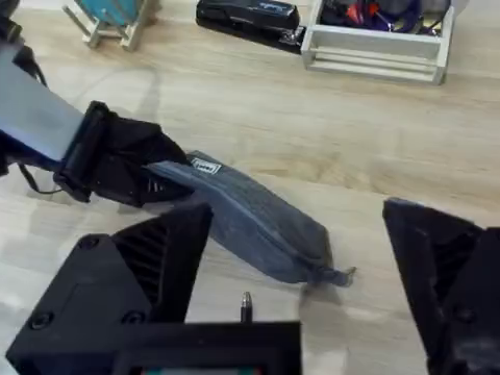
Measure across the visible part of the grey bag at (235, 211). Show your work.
True size ≈ 24.6 cm
Edge pixels: (161, 162), (347, 284)
Size in pixels = √((347 - 161)² + (284 - 162)²) = 222 px
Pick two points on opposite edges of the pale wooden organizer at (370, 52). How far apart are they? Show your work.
True size ≈ 18.0 cm
Edge pixels: (307, 30), (449, 46)
Size in pixels = √((449 - 307)² + (46 - 30)²) = 143 px
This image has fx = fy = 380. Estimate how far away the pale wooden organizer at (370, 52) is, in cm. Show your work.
Depth = focal length × true size / size in pixels = 380 × 18.0 / 143 = 47.8 cm
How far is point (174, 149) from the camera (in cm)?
43.3
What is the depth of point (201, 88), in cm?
55.3
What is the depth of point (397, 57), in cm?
50.7
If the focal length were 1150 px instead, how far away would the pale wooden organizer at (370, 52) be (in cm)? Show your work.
Depth = focal length × true size / size in pixels = 1150 × 18.0 / 143 = 144.8 cm
